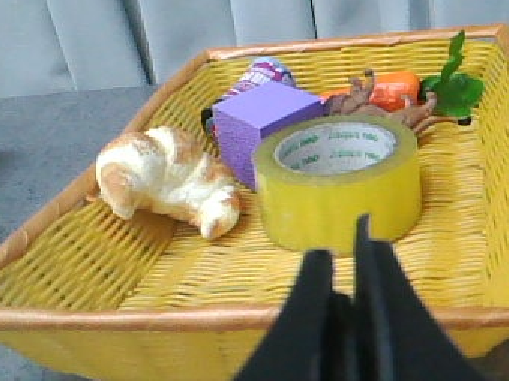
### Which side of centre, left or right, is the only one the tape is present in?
right

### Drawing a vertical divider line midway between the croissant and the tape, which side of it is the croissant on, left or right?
left

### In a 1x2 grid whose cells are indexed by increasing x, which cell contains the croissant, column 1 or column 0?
column 0

